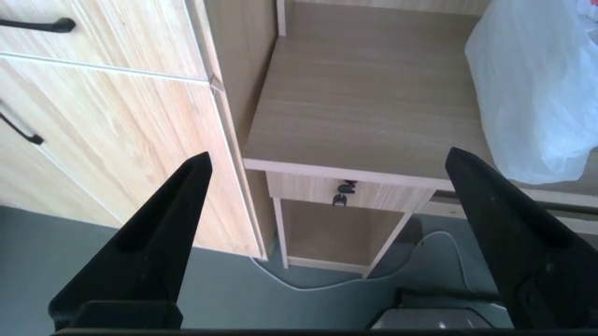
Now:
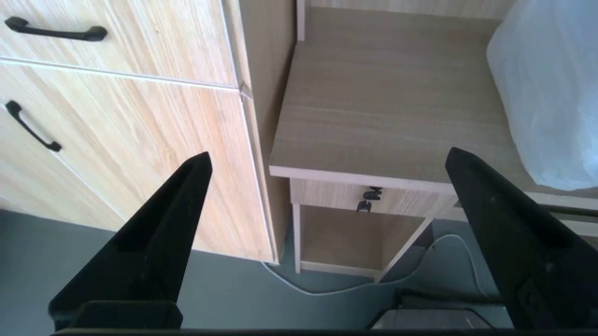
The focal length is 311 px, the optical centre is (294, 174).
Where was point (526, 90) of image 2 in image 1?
[497, 84]
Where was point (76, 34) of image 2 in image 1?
[44, 25]
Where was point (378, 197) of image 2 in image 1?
[353, 190]
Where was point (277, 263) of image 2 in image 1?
[265, 259]
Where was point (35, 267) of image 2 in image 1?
[26, 261]
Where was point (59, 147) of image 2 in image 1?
[41, 141]
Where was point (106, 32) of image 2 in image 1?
[74, 23]
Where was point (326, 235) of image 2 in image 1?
[314, 231]
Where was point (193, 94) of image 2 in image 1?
[165, 87]
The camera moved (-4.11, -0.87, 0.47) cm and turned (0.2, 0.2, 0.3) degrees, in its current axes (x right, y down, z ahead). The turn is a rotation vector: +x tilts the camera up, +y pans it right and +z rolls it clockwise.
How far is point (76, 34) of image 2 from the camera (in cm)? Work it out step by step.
In image 1: (44, 25)
Lens distortion: small
Corrected for the turn = (44, 25) rotated by (-0.2, -0.2, -0.3) degrees = (42, 27)
Parallax in x = 42 - 76 = -34 px
Pixels from centre = 42 - 294 = -252 px
Depth = (focal length * move right - pixels from centre * move ahead) / parallax = (311 * (-4.11) - (-252) * 0.47) / (-34) = (-1278.21 - (-118.44)) / (-34) = -1159.77 / (-34) = 34.1 cm
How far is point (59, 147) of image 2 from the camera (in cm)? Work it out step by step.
In image 1: (41, 141)
Lens distortion: small
Corrected for the turn = (41, 141) rotated by (-0.2, -0.2, -0.3) degrees = (39, 143)
Parallax in x = 39 - 59 = -20 px
Pixels from centre = 39 - 294 = -255 px
Depth = (focal length * move right - pixels from centre * move ahead) / parallax = (311 * (-4.11) - (-255) * 0.47) / (-20) = (-1278.21 - (-119.85)) / (-20) = -1158.36 / (-20) = 57.9 cm
